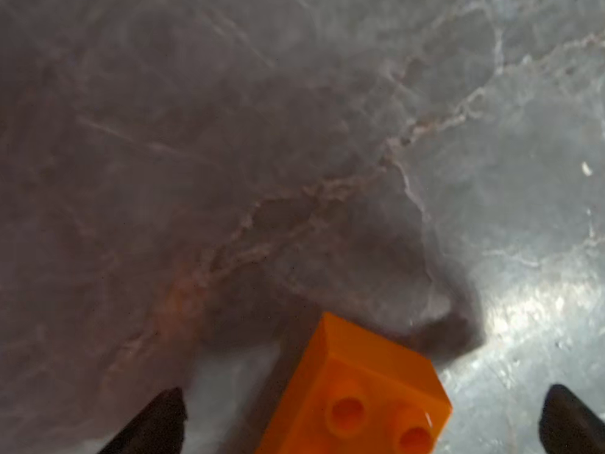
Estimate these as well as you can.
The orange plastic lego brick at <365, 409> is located 0.4 in from the end effector's fingertips.
